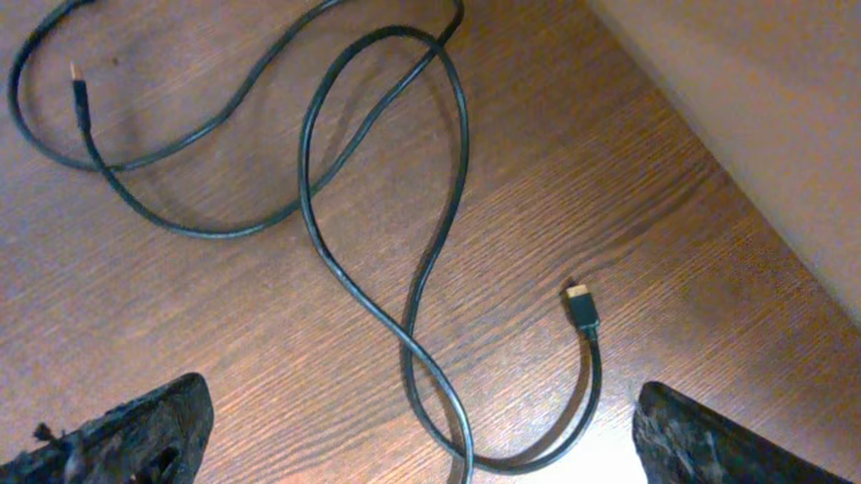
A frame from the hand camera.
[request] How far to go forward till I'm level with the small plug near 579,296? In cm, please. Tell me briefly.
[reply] 17 centimetres more.
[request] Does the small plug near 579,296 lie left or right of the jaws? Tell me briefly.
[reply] Right!
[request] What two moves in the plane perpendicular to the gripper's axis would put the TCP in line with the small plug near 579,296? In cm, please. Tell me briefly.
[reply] It's 10 centimetres right and 8 centimetres down.
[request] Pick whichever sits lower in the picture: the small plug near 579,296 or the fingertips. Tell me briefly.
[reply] The fingertips are lower in the picture.
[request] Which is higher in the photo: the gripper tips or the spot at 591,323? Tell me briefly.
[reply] In the photo, the spot at 591,323 appears higher than the gripper tips.
